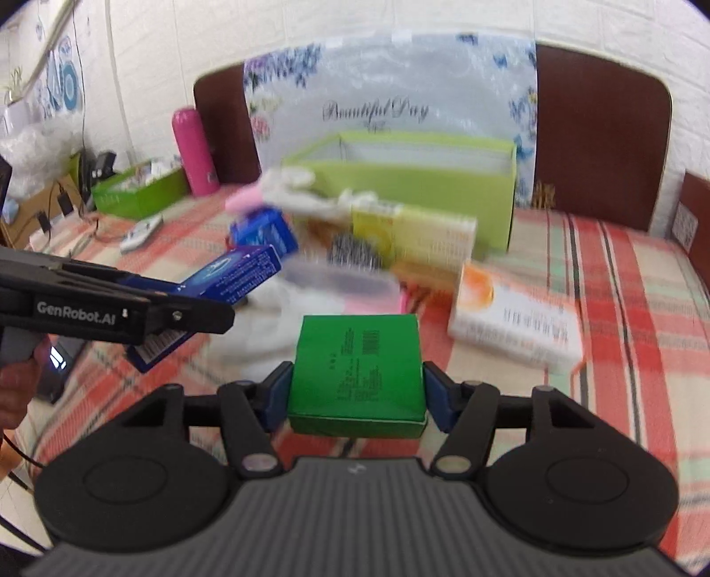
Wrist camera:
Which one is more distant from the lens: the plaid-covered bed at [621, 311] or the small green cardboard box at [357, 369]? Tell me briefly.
The plaid-covered bed.

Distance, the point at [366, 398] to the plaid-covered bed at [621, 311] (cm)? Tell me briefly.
Straight line: 28.5 centimeters.

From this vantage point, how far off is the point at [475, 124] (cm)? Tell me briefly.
I'd say 39.4 centimeters.

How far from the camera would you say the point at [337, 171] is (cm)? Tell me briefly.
35.3 centimeters from the camera.

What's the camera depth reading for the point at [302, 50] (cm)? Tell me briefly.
42.2 centimeters, roughly.

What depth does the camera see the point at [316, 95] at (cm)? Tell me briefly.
The camera is 46.0 centimeters from the point at [316, 95].

